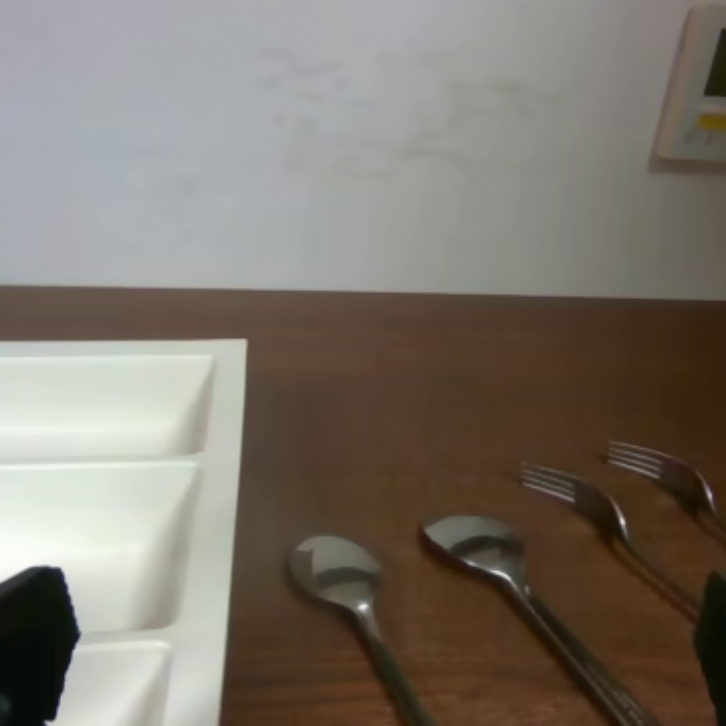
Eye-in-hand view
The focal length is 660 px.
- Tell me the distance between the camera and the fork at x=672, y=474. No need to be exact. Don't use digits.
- Forty centimetres.
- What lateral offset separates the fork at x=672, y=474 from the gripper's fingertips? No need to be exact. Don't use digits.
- Right eighteen centimetres.
